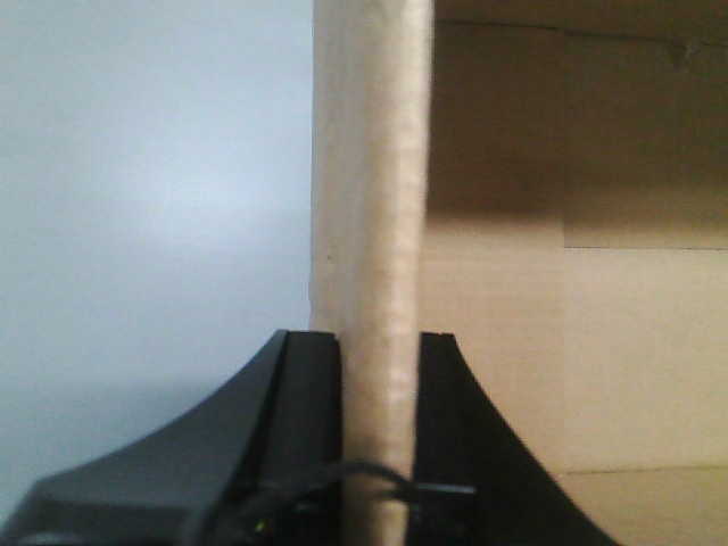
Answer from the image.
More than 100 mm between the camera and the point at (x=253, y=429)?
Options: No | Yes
No
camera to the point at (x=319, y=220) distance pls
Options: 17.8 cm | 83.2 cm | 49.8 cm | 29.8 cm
17.8 cm
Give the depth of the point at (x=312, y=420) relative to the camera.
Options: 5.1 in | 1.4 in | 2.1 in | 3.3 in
3.3 in
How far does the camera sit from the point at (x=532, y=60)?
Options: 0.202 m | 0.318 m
0.318 m
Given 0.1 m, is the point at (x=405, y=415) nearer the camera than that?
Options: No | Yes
Yes
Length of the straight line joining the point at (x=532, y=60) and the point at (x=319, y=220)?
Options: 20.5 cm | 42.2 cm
20.5 cm
